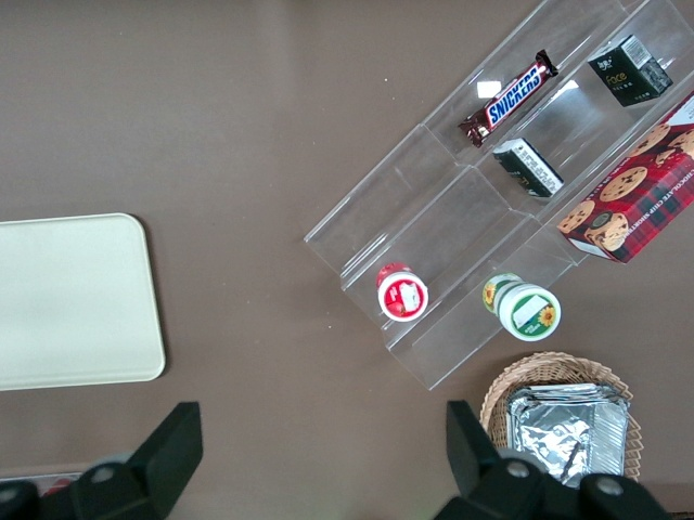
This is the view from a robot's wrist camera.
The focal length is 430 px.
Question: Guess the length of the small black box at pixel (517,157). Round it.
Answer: I'd put the small black box at pixel (517,157) at 8 cm.

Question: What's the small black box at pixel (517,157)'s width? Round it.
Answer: I'd say 4 cm.

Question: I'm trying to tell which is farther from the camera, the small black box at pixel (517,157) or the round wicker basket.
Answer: The round wicker basket is more distant.

